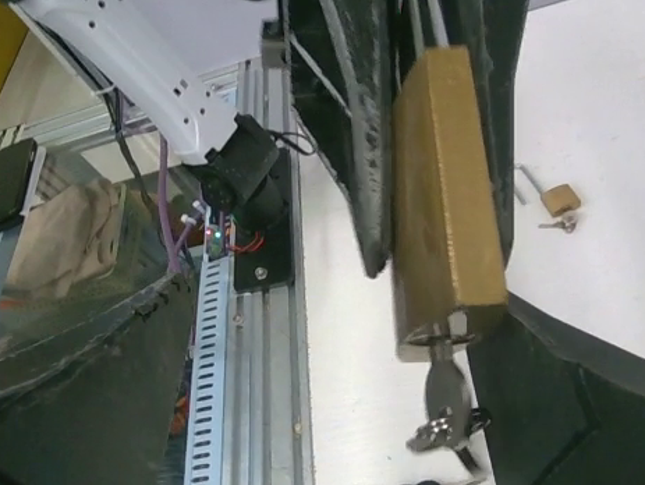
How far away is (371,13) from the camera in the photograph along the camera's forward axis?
0.12 metres

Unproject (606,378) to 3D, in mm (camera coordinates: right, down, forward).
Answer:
(41, 20, 78)

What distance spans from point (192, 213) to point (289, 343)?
233 mm

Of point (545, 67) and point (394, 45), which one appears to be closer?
point (394, 45)

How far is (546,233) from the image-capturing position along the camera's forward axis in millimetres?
527

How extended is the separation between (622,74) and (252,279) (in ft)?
1.56

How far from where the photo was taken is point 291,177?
0.67 metres

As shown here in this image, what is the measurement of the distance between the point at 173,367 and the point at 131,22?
398mm

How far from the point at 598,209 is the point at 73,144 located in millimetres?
780

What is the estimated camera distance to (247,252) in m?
0.62

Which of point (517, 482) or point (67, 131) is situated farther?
point (67, 131)

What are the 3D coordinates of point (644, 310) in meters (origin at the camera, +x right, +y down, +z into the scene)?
(0.278, 0.058, 0.461)

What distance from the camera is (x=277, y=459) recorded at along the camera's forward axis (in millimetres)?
498

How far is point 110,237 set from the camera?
3.236 feet

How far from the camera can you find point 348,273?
575mm

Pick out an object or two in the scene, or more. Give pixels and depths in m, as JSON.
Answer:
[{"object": "big gold padlock", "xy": [445, 204], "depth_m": 0.089}, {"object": "key", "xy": [445, 389], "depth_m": 0.108}]

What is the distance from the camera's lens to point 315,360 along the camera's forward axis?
1.754 ft

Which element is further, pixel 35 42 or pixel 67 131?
pixel 35 42
